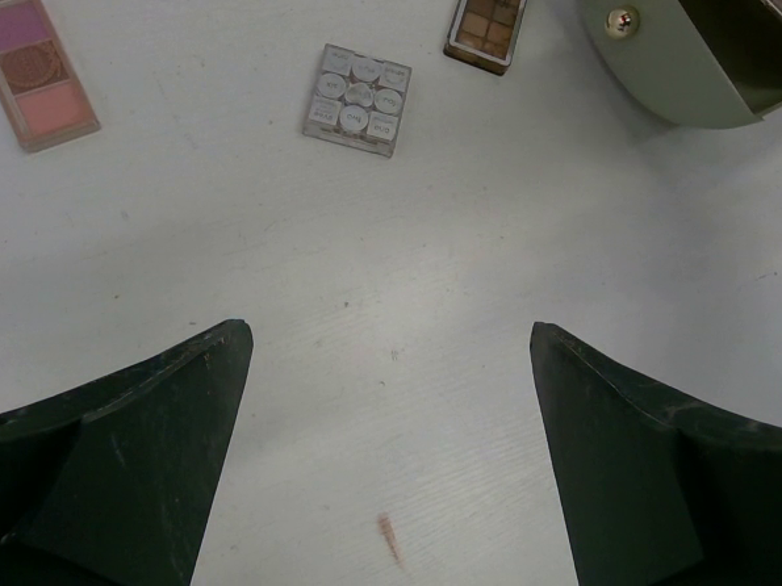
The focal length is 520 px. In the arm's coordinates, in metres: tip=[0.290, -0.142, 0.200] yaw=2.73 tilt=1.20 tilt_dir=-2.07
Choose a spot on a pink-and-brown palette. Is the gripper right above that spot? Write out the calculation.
Pink-and-brown palette: pixel (38, 86)
Going straight down, the gripper lands at: (337, 390)
Offset right in the picture ≈ -0.199 m
Offset up in the picture ≈ 0.184 m
Picture right, in the arm's axes = (cos(yaw), sin(yaw)) = (cos(2.73), sin(2.73)) = (-0.916, 0.400)
Picture up, in the arm's axes = (-sin(yaw), cos(yaw)) = (-0.400, -0.916)
Move = offset right × picture right + offset up × picture up = -0.199 × (-0.916, 0.400) + 0.184 × (-0.400, -0.916) = (0.109, -0.248) m
Goal = tip + move = (0.290, -0.142) + (0.109, -0.248) = (0.399, -0.390) m
Length of the move = √(0.109² + (-0.248)²) = 0.271 m
Lined up (within 0.02 m)? 0.271 ≥ 0.02, so no
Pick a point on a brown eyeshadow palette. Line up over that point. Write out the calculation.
Brown eyeshadow palette: pixel (488, 15)
Going straight down, the gripper lands at: (337, 390)
Offset right in the picture ≈ 0.104 m
Offset up in the picture ≈ 0.292 m
Picture right, in the arm's axes = (cos(yaw), sin(yaw)) = (cos(2.73), sin(2.73)) = (-0.916, 0.400)
Picture up, in the arm's axes = (-sin(yaw), cos(yaw)) = (-0.400, -0.916)
Move = offset right × picture right + offset up × picture up = 0.104 × (-0.916, 0.400) + 0.292 × (-0.400, -0.916) = (-0.212, -0.226) m
Goal = tip + move = (0.290, -0.142) + (-0.212, -0.226) = (0.078, -0.368) m
Length of the move = √((-0.212)² + (-0.226)²) = 0.310 m
Lined up already (within 0.02 m)? 0.310 ≥ 0.02, so no
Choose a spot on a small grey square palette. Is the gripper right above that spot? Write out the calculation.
Small grey square palette: pixel (359, 92)
Going straight down, the gripper lands at: (337, 390)
Offset right in the picture ≈ 0.005 m
Offset up in the picture ≈ 0.204 m
Picture right, in the arm's axes = (cos(yaw), sin(yaw)) = (cos(2.73), sin(2.73)) = (-0.916, 0.400)
Picture up, in the arm's axes = (-sin(yaw), cos(yaw)) = (-0.400, -0.916)
Move = offset right × picture right + offset up × picture up = 0.005 × (-0.916, 0.400) + 0.204 × (-0.400, -0.916) = (-0.086, -0.185) m
Goal = tip + move = (0.290, -0.142) + (-0.086, -0.185) = (0.204, -0.327) m
Length of the move = √((-0.086)² + (-0.185)²) = 0.204 m
Lined up (within 0.02 m)? 0.204 ≥ 0.02, so no
